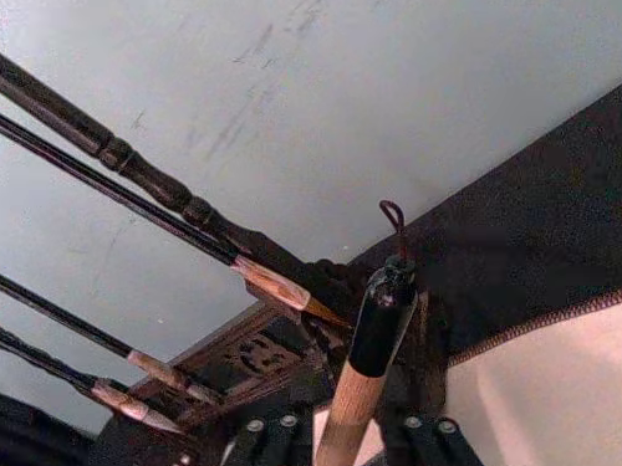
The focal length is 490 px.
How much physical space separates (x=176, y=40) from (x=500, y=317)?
27.7 centimetres

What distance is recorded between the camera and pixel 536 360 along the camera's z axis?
223 mm

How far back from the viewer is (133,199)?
0.203 m

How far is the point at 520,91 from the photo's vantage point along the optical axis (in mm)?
312

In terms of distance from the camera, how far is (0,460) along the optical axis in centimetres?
91.3

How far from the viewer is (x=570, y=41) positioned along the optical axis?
0.283 meters

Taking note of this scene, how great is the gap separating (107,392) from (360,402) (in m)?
0.281

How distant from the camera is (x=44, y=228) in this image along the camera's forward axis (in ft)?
1.741

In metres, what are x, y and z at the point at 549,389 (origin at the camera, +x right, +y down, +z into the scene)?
(0.104, 0.069, 0.211)

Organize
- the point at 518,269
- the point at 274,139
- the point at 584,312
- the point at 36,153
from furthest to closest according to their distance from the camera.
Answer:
1. the point at 274,139
2. the point at 518,269
3. the point at 584,312
4. the point at 36,153

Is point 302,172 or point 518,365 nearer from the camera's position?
point 518,365

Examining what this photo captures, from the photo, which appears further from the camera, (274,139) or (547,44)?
(274,139)

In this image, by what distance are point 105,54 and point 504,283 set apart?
31.7 centimetres

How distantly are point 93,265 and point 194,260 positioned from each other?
0.134 meters

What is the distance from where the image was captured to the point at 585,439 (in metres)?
0.187

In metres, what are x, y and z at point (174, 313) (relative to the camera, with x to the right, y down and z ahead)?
(-0.165, 0.098, 0.602)

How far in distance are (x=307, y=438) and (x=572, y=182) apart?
0.708 ft

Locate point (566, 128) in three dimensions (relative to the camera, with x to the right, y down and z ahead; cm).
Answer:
(16.2, -6.6, 30.3)

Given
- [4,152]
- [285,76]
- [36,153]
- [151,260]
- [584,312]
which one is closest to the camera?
[36,153]

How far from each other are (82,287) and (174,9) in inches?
15.80

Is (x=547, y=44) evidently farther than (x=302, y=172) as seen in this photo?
No

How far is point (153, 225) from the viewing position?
490 millimetres

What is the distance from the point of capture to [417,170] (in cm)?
37.4
